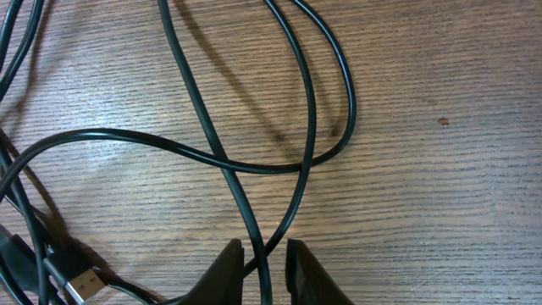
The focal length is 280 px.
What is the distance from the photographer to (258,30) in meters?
0.13

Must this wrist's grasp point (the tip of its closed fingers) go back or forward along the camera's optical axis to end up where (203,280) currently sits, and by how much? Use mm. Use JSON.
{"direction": "back", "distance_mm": 30}

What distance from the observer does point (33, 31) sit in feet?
0.45

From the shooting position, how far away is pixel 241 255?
8.4 centimetres

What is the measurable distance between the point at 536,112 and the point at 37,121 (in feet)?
0.78

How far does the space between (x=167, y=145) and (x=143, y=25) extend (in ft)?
0.23

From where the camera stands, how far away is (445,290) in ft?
0.41

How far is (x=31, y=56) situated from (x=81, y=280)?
11.5 centimetres

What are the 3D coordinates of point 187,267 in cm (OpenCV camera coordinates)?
(-4.0, 5.8, 13.7)

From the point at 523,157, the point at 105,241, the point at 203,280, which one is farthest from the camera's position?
the point at 105,241

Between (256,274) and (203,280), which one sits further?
(256,274)

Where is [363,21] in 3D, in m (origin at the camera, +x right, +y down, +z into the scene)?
(0.043, -0.058, 0.123)

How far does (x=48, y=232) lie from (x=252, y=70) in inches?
5.34

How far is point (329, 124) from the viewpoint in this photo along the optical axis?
4.99 inches

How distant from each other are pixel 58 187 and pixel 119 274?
0.06 m

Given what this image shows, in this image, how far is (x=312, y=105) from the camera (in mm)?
123

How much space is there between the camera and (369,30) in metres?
0.12

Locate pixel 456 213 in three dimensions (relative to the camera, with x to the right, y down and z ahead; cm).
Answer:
(8.6, 2.8, 12.4)

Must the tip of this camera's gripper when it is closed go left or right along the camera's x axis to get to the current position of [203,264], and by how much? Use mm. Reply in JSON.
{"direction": "left", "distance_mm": 32}

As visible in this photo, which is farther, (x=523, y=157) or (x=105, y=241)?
(x=105, y=241)

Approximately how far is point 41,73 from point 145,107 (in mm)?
58

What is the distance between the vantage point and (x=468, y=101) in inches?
4.75

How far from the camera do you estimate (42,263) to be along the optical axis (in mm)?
133

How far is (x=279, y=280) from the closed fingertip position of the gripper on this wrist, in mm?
48

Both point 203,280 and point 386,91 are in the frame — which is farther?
point 386,91

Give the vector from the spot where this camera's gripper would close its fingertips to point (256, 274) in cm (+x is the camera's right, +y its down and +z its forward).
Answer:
(-0.6, 2.5, 4.0)

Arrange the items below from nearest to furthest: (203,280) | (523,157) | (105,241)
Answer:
(203,280), (523,157), (105,241)
